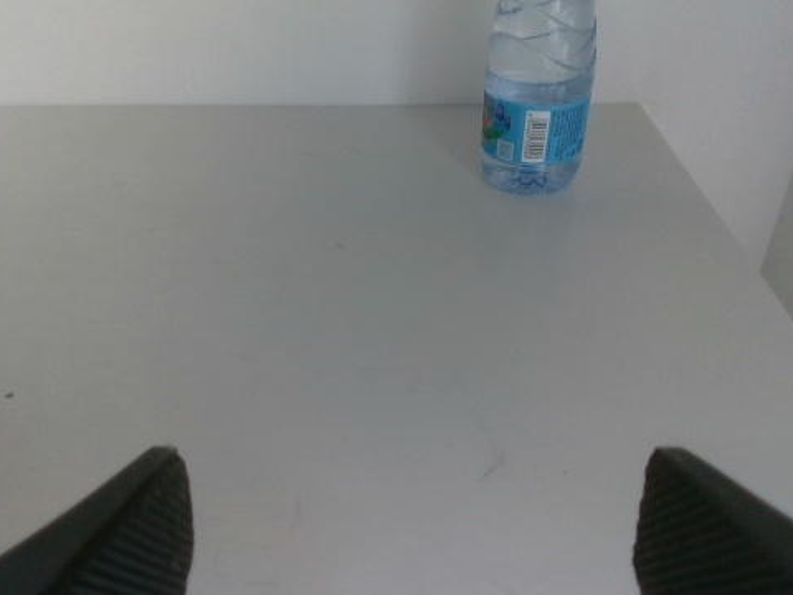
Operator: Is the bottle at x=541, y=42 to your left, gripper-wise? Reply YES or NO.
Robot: NO
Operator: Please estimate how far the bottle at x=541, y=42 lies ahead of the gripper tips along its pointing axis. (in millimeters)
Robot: 349 mm
